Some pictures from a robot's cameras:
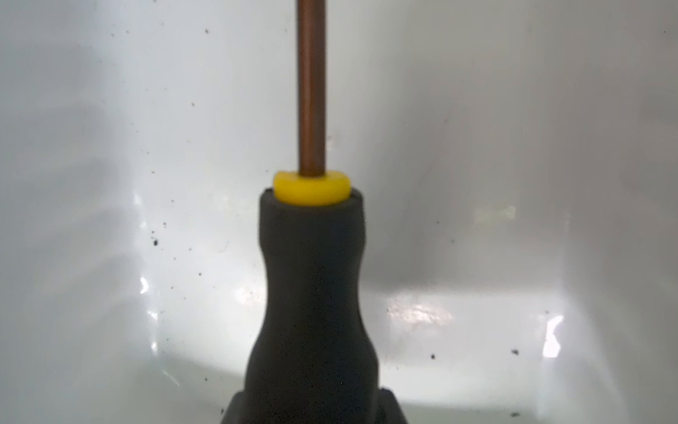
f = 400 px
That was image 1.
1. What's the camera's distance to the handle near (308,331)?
The estimated depth of the handle near (308,331) from the camera is 2.8 inches.
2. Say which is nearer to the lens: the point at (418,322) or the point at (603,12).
Of the point at (418,322) and the point at (603,12), nearest the camera position is the point at (603,12).
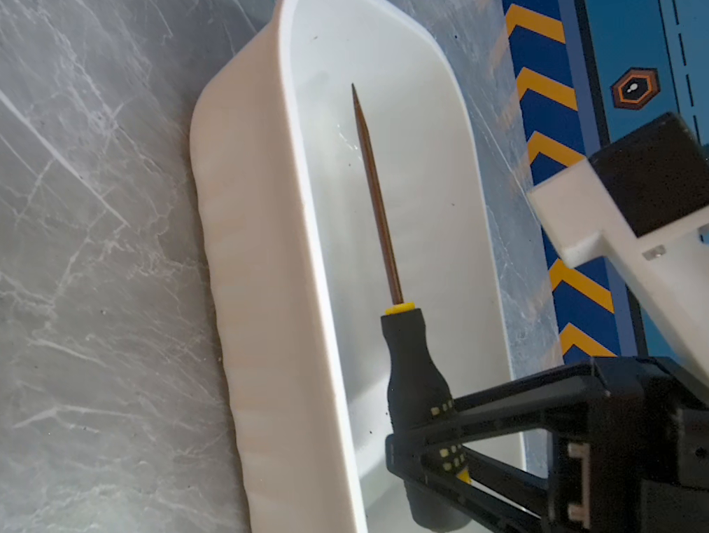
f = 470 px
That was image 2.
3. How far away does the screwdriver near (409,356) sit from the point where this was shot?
The screwdriver near (409,356) lies at roughly 8.8 inches from the camera.
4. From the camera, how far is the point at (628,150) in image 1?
The distance from the camera to the point at (628,150) in image 1 comes out to 3.9 inches.
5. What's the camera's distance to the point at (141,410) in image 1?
The point at (141,410) in image 1 is at a depth of 5.5 inches.
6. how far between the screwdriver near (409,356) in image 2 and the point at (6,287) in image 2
The point at (6,287) in image 2 lies at a distance from the screwdriver near (409,356) in image 2 of about 6.6 inches.
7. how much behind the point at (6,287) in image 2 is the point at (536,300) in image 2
Along the depth axis, the point at (536,300) in image 2 lies beyond the point at (6,287) in image 2 by 19.3 inches.
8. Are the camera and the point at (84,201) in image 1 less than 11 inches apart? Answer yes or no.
Yes
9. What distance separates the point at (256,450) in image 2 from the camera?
The estimated depth of the point at (256,450) in image 2 from the camera is 6.9 inches.
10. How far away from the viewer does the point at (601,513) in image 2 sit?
The range from the camera to the point at (601,513) in image 2 is 6.9 inches.
